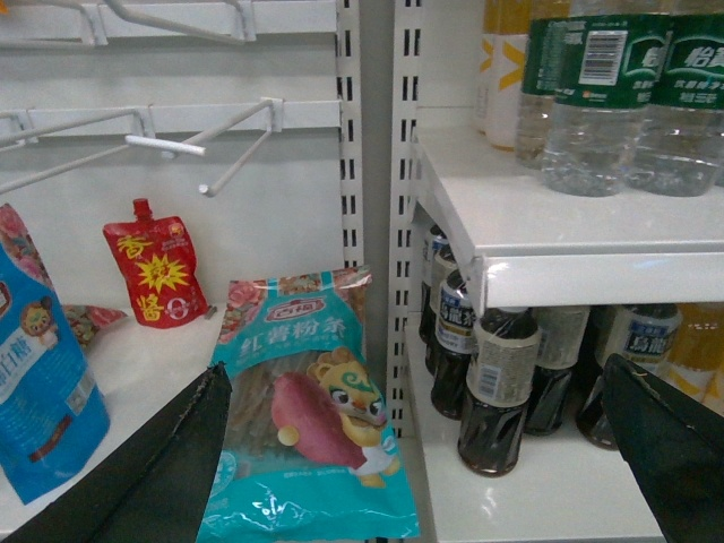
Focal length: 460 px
(1) From the camera, how far is the blue bag at pixel [40, 385] (mm)?
Solution: 387 millimeters
(2) From the camera, how far is the red pouch at pixel [153, 272] (mm)?
Solution: 578 millimeters
(3) From the camera, how far is the teal snack packet at pixel [304, 430] (mm)?
Solution: 396 millimeters
